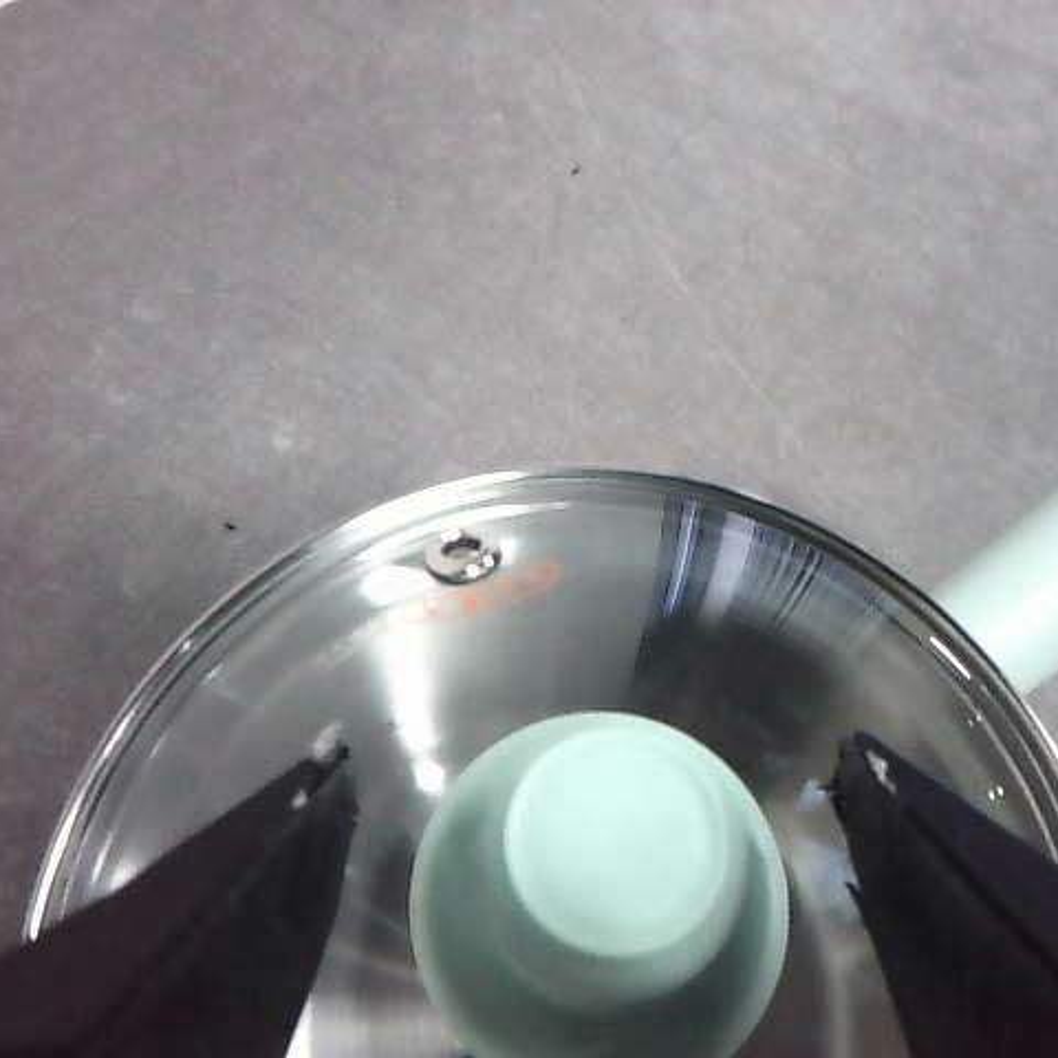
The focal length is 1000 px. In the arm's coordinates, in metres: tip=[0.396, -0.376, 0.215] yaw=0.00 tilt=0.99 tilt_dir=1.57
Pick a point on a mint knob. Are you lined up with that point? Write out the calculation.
Mint knob: pixel (600, 887)
Spot straight below the gripper: (606, 770)
Error right in the image ≈ 0.000 m
Error up in the image ≈ -0.016 m
Image right, in the arm's axes = (cos(yaw), sin(yaw)) = (cos(0.00), sin(0.00)) = (1.000, 0.000)
Image up, in the arm's axes = (-sin(yaw), cos(yaw)) = (0.000, 1.000)
Move = error right * image right + error up * image up = 0.000 * (1.000, 0.000) + (-0.016) * (0.000, 1.000) = (0.000, -0.016) m
Goal = tip + move = (0.396, -0.376) + (0.000, -0.016) = (0.396, -0.392) m
Distance to move = sqrt(0.000^2 + (-0.016)^2) = 0.016 m
Lined up (within 0.02 m)? 0.016 < 0.02, so yes
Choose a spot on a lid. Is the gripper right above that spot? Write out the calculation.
Lid: pixel (538, 662)
Spot straight below the gripper: (606, 770)
Error right in the image ≈ -0.012 m
Error up in the image ≈ 0.040 m
Image right, in the arm's axes = (cos(yaw), sin(yaw)) = (cos(0.00), sin(0.00)) = (1.000, 0.000)
Image up, in the arm's axes = (-sin(yaw), cos(yaw)) = (0.000, 1.000)
Move = error right * image right + error up * image up = -0.012 * (1.000, 0.000) + 0.040 * (0.000, 1.000) = (-0.012, 0.040) m
Goal = tip + move = (0.396, -0.376) + (-0.012, 0.040) = (0.384, -0.336) m
Distance to move = sqrt((-0.012)^2 + 0.040^2) = 0.042 m
Lined up (within 0.02 m)? 0.042 >= 0.02, so no
